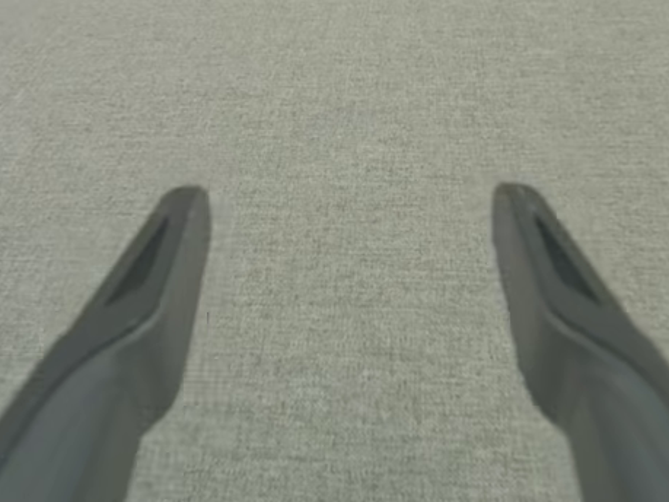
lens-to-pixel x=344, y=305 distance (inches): 8.1
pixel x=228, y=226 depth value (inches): 9.1
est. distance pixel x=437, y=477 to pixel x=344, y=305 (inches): 2.1
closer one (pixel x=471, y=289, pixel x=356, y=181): pixel x=471, y=289
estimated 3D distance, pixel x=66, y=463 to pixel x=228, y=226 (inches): 6.6
